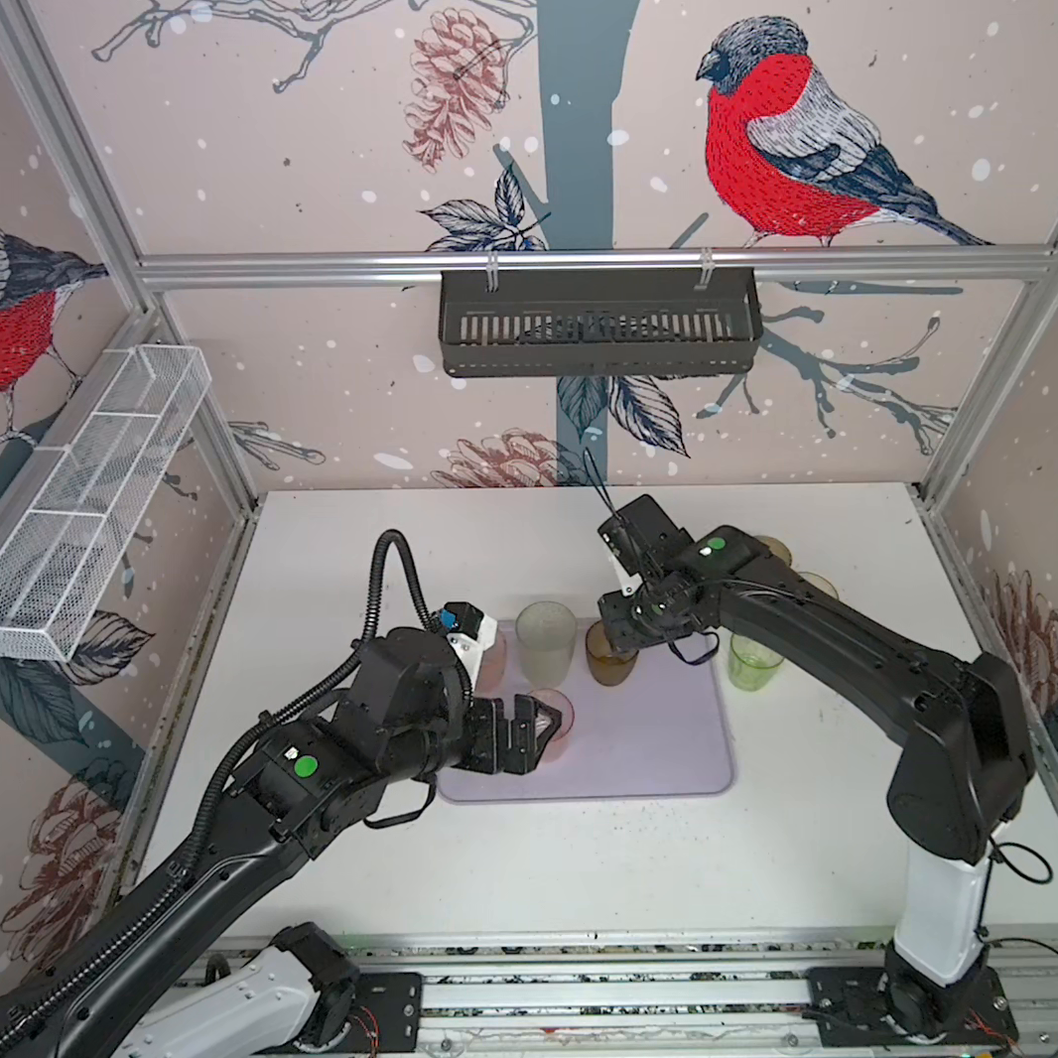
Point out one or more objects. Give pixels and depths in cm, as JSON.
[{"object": "black hanging wire basket", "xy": [489, 328], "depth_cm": 94.7}, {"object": "aluminium frame top rail", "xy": [150, 259], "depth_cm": 93.7}, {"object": "white wire mesh shelf", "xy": [34, 597], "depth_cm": 71.0}]
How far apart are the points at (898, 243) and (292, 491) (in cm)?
99.6
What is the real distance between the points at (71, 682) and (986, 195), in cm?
125.0
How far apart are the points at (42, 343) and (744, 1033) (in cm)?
105.8
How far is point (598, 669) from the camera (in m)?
0.979
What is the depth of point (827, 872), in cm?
83.8
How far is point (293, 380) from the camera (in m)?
1.090
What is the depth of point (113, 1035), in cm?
41.3
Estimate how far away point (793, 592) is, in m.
0.575
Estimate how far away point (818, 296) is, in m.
1.006
